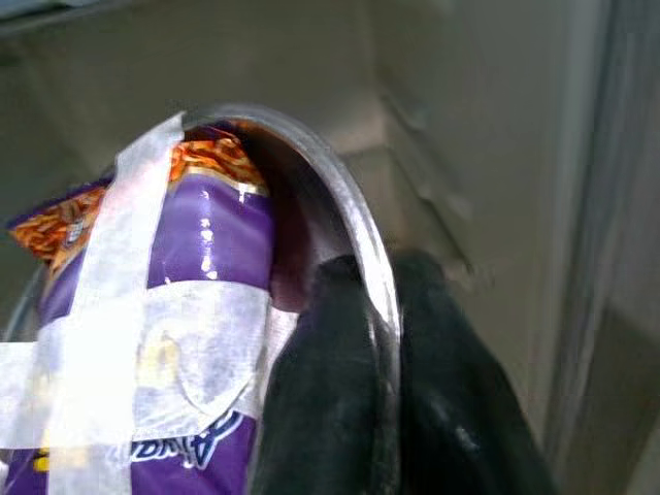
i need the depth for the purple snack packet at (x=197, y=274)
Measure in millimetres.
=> 102
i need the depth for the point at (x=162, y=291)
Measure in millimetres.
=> 102
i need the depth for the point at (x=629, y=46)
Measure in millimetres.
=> 108
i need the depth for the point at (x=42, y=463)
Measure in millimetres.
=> 99
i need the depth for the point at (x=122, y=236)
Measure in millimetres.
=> 115
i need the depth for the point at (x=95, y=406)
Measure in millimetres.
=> 97
